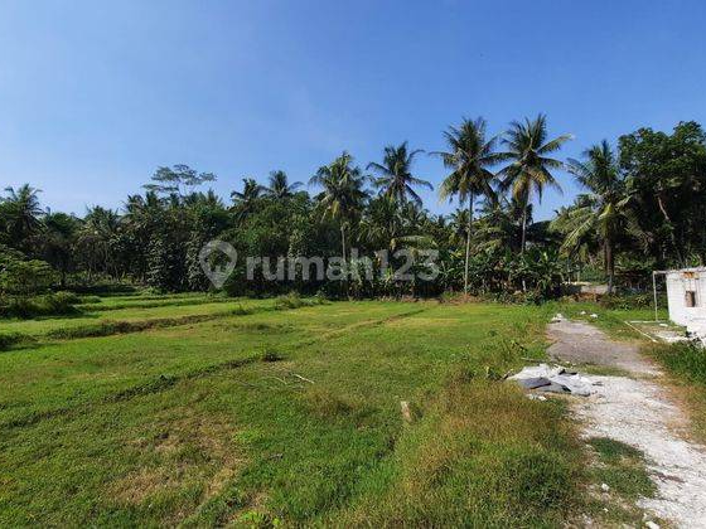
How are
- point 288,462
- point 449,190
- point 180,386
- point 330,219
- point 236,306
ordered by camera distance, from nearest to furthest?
1. point 288,462
2. point 180,386
3. point 236,306
4. point 449,190
5. point 330,219

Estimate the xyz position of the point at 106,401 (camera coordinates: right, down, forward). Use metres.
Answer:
(-4.27, 2.37, 6.65)

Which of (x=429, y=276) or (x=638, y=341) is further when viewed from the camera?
(x=429, y=276)

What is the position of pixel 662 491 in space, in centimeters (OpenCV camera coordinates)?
(287, 213, 406)

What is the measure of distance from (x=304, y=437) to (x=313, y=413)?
901 millimetres

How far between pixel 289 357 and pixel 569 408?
21.9 ft

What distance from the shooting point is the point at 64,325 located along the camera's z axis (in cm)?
1391

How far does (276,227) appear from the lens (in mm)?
34517

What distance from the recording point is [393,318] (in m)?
21.0

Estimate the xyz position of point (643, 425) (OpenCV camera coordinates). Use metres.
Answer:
(3.93, 2.19, 5.88)

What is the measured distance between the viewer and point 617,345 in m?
12.1

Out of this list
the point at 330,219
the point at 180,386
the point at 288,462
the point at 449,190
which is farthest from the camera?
the point at 330,219

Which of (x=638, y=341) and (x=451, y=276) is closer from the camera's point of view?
(x=638, y=341)

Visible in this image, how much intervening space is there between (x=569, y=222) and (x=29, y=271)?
31.6 meters

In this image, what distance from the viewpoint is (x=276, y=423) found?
598 cm

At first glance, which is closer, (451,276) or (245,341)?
(245,341)

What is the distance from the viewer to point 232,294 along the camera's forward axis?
33.4 metres

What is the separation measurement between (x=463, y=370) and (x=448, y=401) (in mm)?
2159

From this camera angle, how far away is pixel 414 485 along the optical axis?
3.90 metres

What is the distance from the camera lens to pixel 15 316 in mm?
17116

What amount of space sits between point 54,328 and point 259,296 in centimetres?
2075

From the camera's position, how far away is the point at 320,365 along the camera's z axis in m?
9.90

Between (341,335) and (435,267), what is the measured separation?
17865 mm
